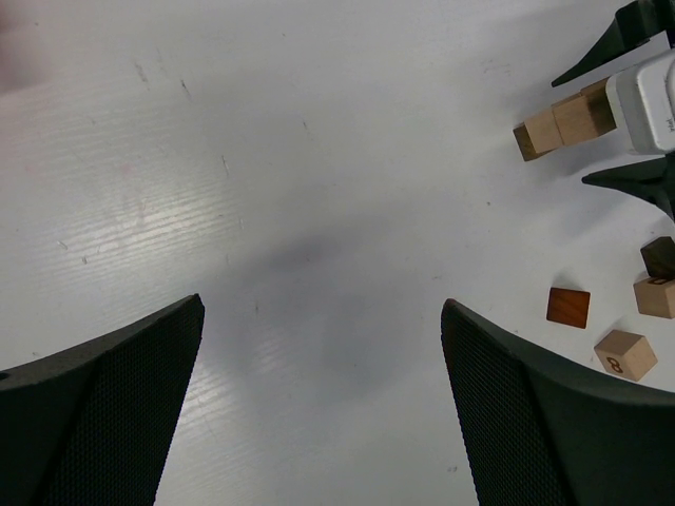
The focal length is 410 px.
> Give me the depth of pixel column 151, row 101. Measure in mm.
Estimated at 273 mm.
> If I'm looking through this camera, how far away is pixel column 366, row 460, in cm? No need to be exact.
Looks like 32 cm.
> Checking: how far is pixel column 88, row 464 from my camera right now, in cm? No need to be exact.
It's 8 cm away.
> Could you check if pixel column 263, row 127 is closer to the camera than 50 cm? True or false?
true
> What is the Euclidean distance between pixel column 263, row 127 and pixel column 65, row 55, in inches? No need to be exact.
It's about 5 in.
